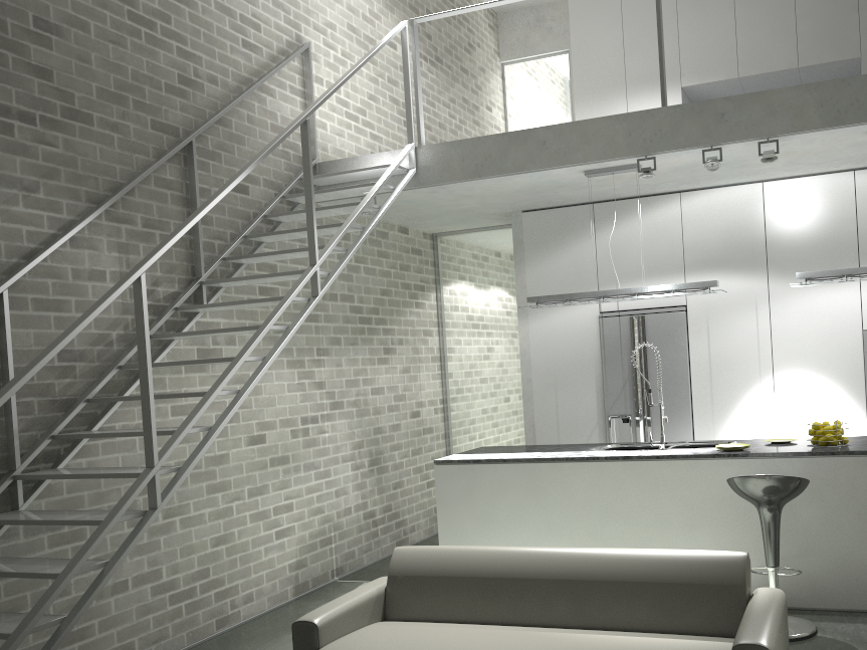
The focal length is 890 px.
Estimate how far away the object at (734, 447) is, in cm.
576.8
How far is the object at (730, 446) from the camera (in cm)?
576.8
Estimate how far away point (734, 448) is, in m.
5.76
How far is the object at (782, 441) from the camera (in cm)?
605.3
